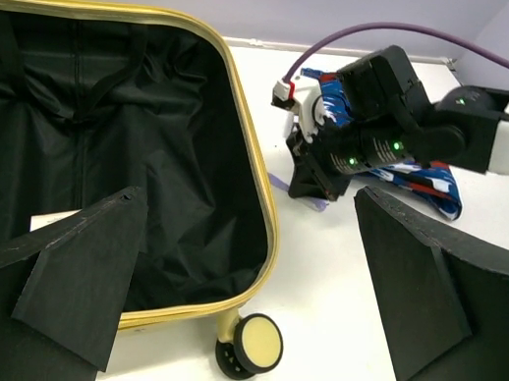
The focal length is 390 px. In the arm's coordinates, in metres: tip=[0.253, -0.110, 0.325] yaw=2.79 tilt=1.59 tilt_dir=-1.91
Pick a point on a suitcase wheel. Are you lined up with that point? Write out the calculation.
Suitcase wheel: at (251, 344)
Going straight down, the gripper lands at: (168, 364)
Gap right in the picture ≈ 0.071 m
Gap up in the picture ≈ 0.012 m
Picture right, in the arm's axes = (cos(yaw), sin(yaw)) = (cos(2.79), sin(2.79)) = (-0.939, 0.344)
Picture up, in the arm's axes = (-sin(yaw), cos(yaw)) = (-0.344, -0.939)
Move = gap right × picture right + gap up × picture up = 0.071 × (-0.939, 0.344) + 0.012 × (-0.344, -0.939) = (-0.071, 0.013) m
New position = tip + move = (0.253, -0.110) + (-0.071, 0.013) = (0.182, -0.097) m
Distance to move = √((-0.071)² + 0.013²) = 0.072 m
Lined up (within 0.02 m)? 0.072 ≥ 0.02, so no
